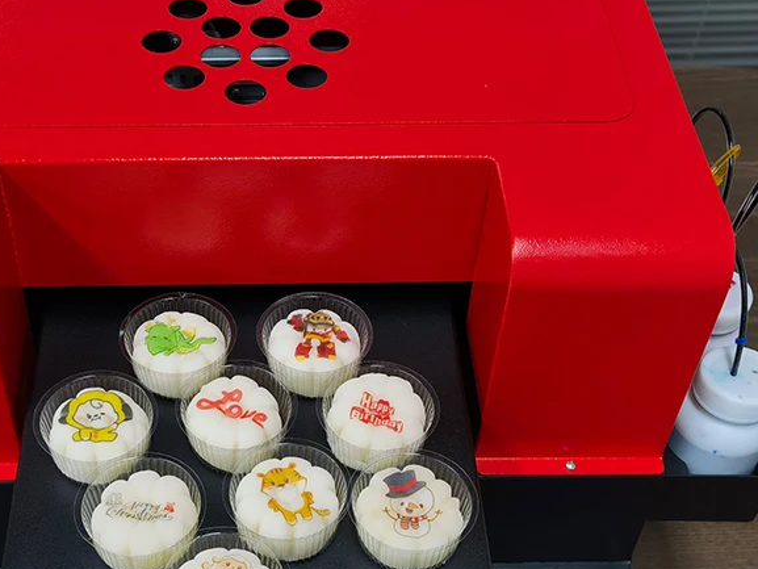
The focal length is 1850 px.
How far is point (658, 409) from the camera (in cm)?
88.8
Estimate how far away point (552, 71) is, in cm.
90.8
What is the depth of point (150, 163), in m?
0.86
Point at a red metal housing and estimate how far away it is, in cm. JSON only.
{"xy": [238, 191], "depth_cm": 87.2}
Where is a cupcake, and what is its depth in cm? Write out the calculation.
Location: (413, 513)
Opposite edges: (360, 538), (470, 485)
Span in pixels = √((470 − 360)² + (538 − 485)²) = 122 px
Physical span ≈ 5.5 cm
Distance from the camera = focal length × physical span ÷ span in pixels = 1850 × 5.5 ÷ 122 = 83.4 cm
